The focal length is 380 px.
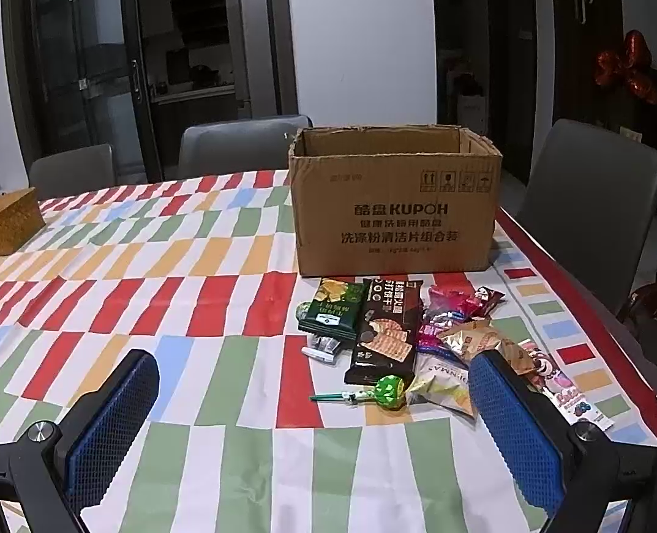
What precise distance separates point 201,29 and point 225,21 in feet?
0.855

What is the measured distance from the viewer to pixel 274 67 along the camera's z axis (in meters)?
1.436

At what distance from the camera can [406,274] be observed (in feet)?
1.456

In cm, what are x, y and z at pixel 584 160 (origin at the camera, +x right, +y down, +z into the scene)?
(60.1, -23.8, 70.6)

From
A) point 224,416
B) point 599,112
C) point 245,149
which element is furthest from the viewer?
point 599,112

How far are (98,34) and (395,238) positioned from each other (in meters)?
1.831

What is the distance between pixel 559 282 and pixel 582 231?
1.475 feet

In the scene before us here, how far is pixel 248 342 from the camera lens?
1.175ft

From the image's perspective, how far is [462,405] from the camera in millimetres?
259

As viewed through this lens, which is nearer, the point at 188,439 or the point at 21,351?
the point at 188,439

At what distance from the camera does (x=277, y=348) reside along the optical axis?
0.351 metres

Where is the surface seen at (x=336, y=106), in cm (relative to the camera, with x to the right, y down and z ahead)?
(3.7, -66.2, 146.0)

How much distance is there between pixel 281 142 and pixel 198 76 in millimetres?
3116

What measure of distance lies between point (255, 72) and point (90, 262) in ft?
4.455

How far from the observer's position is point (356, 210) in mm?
398

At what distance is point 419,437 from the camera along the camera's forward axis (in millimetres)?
258

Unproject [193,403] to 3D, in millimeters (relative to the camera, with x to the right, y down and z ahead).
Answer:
(-113, 118, 291)

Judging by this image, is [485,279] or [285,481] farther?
[485,279]

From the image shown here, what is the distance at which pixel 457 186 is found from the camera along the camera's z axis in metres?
0.377

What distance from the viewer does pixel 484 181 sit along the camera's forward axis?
37.1 centimetres

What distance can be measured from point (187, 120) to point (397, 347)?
3.618m

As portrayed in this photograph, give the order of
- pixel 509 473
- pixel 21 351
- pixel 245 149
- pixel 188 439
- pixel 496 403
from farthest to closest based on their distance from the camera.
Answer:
pixel 245 149 > pixel 21 351 > pixel 188 439 > pixel 509 473 > pixel 496 403

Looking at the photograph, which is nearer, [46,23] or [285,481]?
[285,481]
